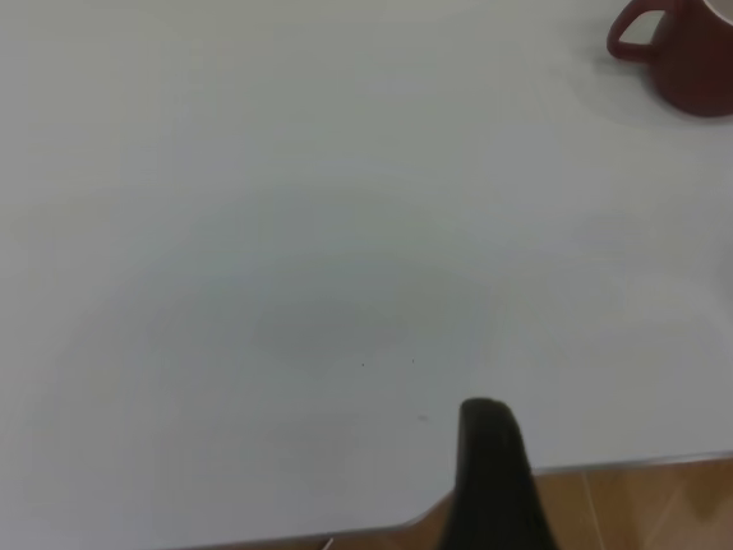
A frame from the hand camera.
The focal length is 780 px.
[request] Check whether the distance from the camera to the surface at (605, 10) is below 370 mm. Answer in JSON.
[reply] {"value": false}
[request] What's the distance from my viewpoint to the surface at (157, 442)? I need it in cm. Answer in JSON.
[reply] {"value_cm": 47.2}
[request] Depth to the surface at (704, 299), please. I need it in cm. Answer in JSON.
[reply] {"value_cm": 51.8}
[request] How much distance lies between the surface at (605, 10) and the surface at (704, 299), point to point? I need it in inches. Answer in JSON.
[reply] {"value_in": 9.9}
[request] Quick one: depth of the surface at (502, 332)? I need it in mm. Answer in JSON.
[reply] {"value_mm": 505}
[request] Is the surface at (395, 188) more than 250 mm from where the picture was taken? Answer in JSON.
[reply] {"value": true}
